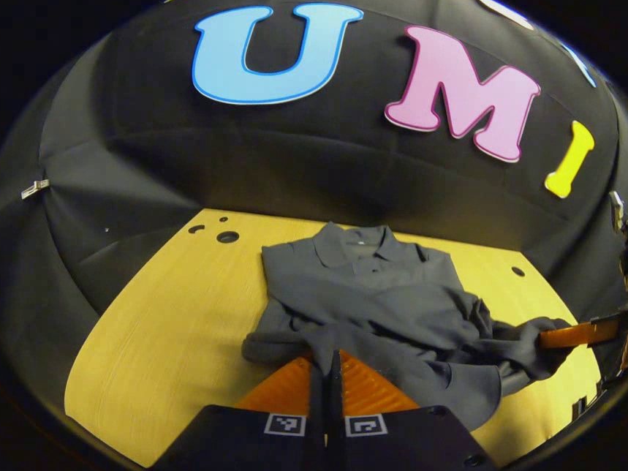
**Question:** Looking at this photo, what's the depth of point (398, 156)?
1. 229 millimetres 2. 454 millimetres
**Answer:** 2.

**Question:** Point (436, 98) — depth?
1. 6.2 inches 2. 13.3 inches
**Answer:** 2.

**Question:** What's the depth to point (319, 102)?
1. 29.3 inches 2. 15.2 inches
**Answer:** 2.

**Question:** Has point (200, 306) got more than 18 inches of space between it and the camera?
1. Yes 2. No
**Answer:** 2.

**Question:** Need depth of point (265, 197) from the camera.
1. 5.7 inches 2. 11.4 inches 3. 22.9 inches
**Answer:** 3.

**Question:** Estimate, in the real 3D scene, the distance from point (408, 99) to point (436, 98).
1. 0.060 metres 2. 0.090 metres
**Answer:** 1.

